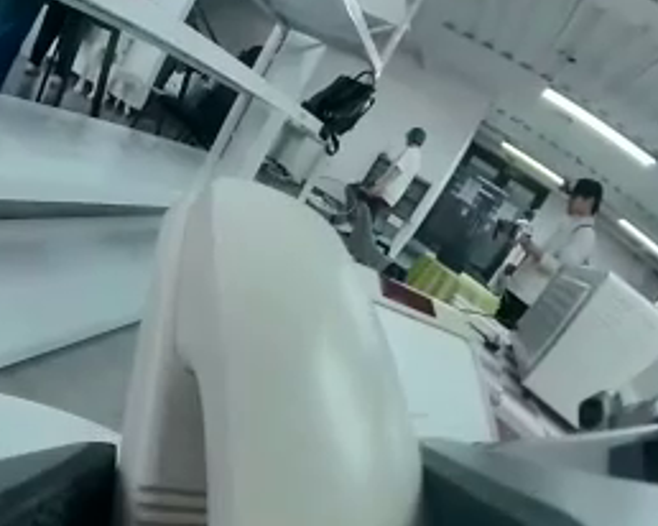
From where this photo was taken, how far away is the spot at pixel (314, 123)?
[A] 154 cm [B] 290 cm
A
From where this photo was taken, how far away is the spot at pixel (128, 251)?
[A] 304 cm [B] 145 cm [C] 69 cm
B
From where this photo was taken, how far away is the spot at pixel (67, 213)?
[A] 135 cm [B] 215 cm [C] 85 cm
A
